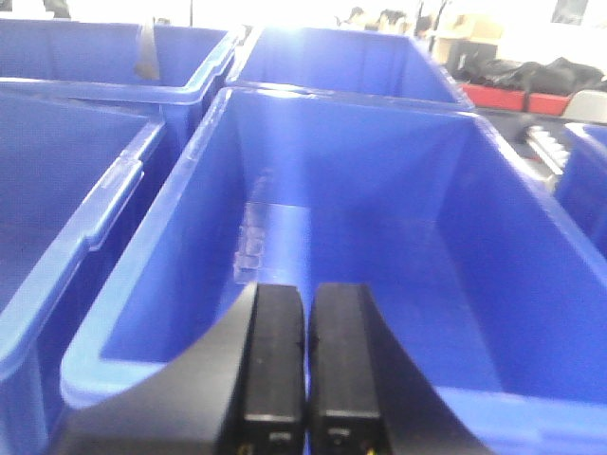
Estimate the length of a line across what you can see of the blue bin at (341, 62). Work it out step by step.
True size ≈ 34.1 cm
Endpoints: (243, 52), (448, 74)
Apparent size = √((448 − 243)² + (74 − 52)²) = 206 px
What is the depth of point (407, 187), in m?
0.666
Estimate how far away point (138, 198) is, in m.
0.431
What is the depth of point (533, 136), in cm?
108.8
